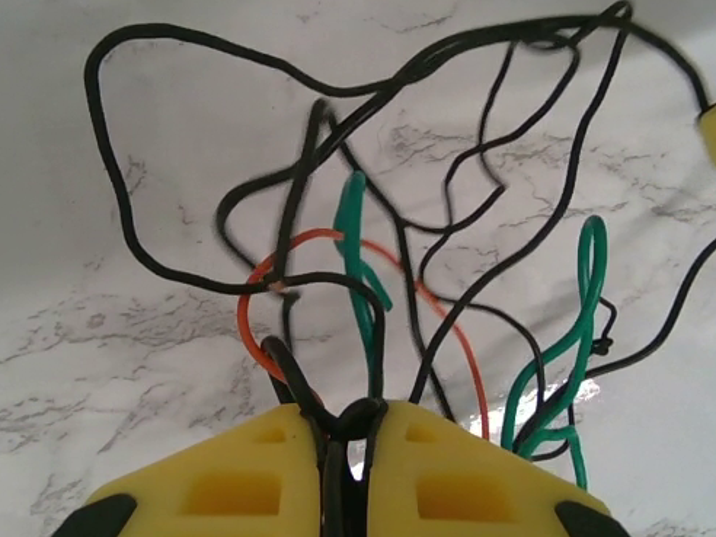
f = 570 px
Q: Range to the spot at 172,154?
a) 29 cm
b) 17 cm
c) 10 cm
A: b
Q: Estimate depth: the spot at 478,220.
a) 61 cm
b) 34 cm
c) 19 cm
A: c
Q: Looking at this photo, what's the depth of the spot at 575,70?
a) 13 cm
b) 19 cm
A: b
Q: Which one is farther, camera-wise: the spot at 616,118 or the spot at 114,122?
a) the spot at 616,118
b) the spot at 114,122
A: a
